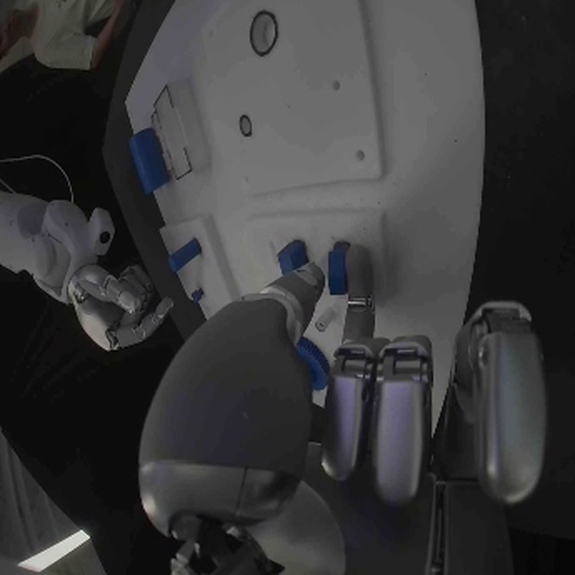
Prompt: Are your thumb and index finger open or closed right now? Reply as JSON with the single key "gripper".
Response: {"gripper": "open"}

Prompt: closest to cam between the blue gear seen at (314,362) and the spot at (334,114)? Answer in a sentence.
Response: It looks like the spot at (334,114) is nearer.

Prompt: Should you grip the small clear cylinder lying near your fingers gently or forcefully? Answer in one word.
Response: Gently

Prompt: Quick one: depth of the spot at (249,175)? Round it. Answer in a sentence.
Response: It's 6 inches away.

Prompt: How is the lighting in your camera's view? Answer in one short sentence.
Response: The image is dim, with dark surroundings and muted colours.

